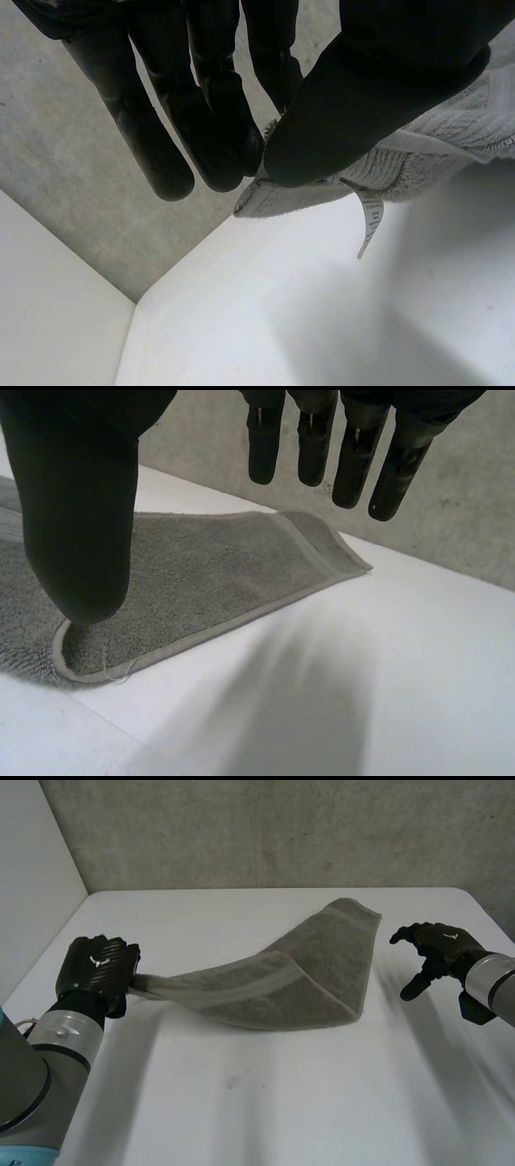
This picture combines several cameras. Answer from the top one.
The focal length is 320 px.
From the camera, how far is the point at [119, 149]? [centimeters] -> 66.5cm
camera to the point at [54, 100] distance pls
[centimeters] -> 62.1cm
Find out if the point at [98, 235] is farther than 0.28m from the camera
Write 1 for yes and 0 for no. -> 1
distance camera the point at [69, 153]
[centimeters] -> 64.5cm
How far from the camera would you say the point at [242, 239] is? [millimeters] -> 615mm
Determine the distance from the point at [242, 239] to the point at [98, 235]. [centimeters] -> 32.8cm
